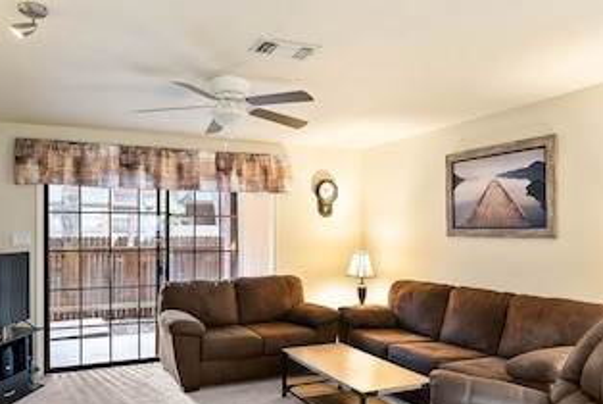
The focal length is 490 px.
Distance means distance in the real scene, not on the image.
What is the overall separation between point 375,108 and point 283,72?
128cm

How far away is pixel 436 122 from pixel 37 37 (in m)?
3.56

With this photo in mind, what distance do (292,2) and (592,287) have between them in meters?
3.01

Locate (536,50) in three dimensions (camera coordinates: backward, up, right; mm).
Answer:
(-3106, 857, 1339)

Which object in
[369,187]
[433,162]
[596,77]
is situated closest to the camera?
[596,77]

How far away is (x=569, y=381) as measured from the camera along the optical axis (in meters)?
2.43

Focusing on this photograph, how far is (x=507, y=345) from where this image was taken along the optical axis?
12.7 ft

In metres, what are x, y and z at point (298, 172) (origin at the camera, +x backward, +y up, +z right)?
(-5.88, 0.33, -0.07)

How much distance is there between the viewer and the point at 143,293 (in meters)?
5.07

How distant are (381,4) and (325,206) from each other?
372 centimetres

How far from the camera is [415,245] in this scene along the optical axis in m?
5.36

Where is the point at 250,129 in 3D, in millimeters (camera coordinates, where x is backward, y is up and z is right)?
(-5001, 711, -550)

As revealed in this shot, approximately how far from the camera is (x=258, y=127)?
492 centimetres

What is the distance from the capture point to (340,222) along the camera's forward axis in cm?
613

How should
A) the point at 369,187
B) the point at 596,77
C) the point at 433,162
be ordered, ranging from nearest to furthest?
the point at 596,77 → the point at 433,162 → the point at 369,187

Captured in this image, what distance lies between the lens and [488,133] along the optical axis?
4.61 meters

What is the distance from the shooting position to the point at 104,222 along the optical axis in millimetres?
4887

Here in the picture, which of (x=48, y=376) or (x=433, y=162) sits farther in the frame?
(x=433, y=162)

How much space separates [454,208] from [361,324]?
4.65ft

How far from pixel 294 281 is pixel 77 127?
109 inches

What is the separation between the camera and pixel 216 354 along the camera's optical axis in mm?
4154

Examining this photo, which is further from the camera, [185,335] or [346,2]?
[185,335]

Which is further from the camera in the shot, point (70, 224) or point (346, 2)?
point (70, 224)
